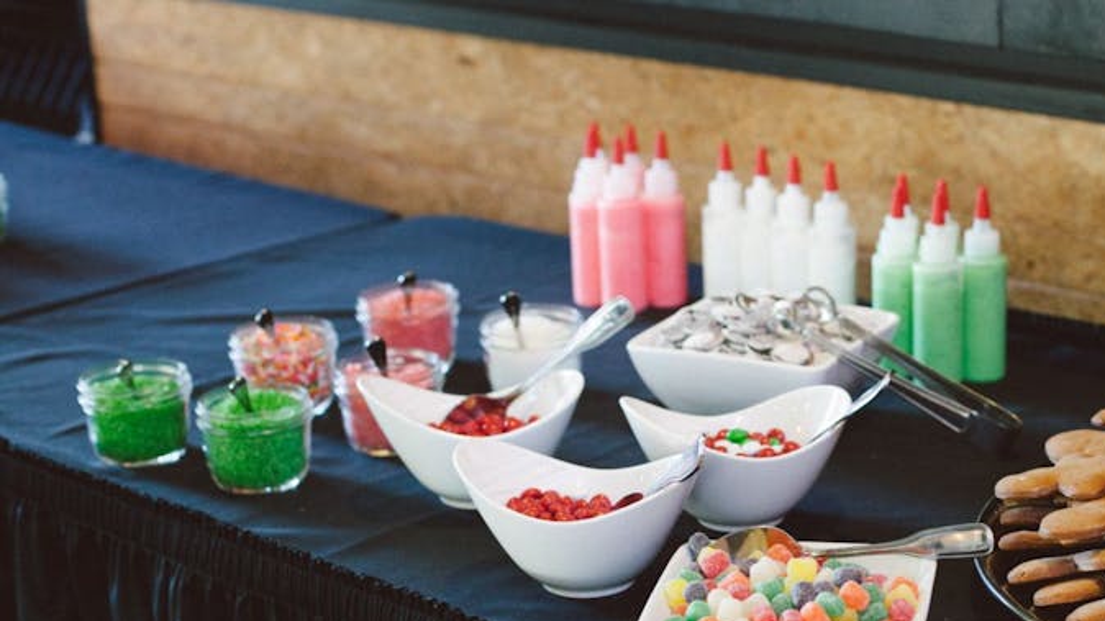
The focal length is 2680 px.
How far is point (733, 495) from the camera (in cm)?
176.0
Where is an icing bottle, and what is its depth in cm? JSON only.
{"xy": [938, 292], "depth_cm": 207.7}
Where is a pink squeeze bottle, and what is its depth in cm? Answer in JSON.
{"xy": [586, 222], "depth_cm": 228.8}
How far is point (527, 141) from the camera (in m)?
2.815
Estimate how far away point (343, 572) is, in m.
1.742
